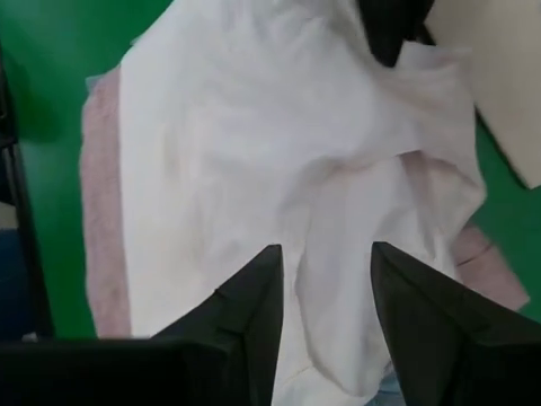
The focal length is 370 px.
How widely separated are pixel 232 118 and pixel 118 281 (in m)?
0.129

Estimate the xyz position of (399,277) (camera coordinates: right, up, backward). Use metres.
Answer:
(0.029, -0.017, -0.080)

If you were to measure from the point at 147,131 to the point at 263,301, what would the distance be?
0.181m

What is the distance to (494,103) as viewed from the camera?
10.35 inches

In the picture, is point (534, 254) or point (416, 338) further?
point (534, 254)

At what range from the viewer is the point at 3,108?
14.91 inches

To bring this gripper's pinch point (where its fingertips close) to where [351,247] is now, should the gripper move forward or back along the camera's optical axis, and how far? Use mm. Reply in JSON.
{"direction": "forward", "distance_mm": 84}

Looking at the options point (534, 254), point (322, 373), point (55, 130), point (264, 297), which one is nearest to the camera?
point (264, 297)

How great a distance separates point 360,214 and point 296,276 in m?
0.047

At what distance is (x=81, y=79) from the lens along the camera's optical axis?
0.373m

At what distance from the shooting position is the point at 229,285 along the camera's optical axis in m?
0.077

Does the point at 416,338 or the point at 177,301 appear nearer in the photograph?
the point at 416,338

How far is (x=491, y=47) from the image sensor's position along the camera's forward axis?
0.871 ft

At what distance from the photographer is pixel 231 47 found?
0.210 m

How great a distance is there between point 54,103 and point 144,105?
21.0cm

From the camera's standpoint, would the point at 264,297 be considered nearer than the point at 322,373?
Yes

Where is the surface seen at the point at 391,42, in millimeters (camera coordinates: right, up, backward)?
(64, 84, -187)

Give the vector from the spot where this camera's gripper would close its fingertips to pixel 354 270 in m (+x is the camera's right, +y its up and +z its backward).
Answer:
(0.028, -0.017, -0.082)

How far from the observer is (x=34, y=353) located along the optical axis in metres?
0.035

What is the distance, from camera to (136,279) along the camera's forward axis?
8.96 inches

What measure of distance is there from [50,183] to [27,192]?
0.028m

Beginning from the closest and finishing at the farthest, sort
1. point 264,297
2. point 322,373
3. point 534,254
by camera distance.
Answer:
point 264,297 → point 322,373 → point 534,254

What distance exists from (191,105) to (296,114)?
0.209ft

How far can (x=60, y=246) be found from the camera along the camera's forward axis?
366 millimetres

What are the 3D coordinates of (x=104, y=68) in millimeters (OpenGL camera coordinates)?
(-163, 133, -367)

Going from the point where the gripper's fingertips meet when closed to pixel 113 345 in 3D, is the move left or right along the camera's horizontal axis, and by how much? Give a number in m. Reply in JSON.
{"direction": "left", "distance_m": 0.032}

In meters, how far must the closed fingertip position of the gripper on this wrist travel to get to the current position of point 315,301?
0.093
